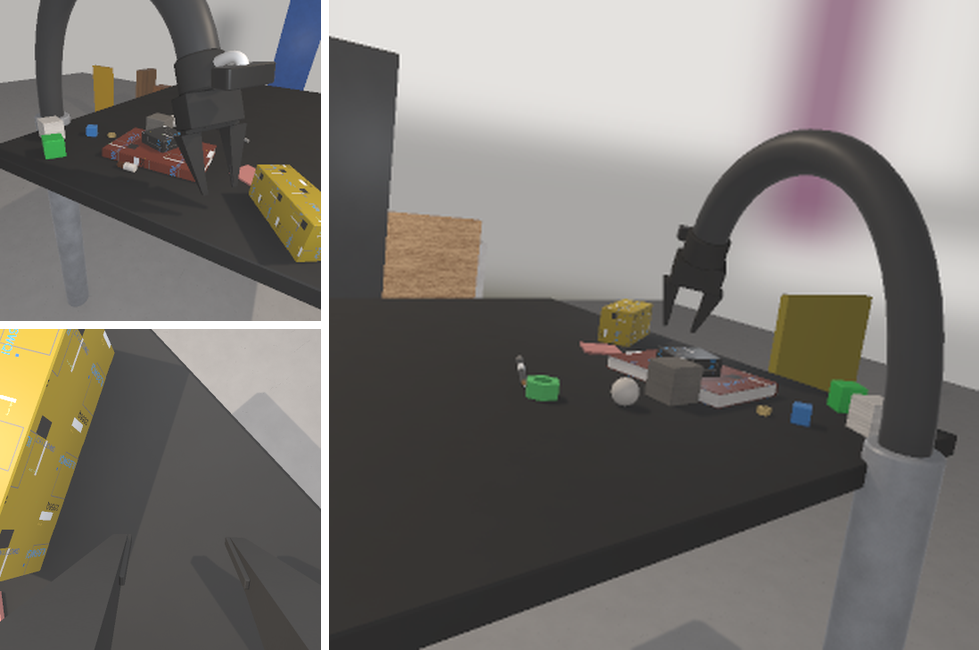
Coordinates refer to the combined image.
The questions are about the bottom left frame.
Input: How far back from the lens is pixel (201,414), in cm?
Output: Approx. 19.3cm.
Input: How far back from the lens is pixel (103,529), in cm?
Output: Approx. 19.1cm.
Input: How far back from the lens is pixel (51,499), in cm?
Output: Approx. 17.8cm.
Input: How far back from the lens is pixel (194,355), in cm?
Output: Approx. 102.5cm.
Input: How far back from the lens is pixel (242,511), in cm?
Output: Approx. 18.4cm.
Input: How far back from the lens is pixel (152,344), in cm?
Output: Approx. 20.2cm.
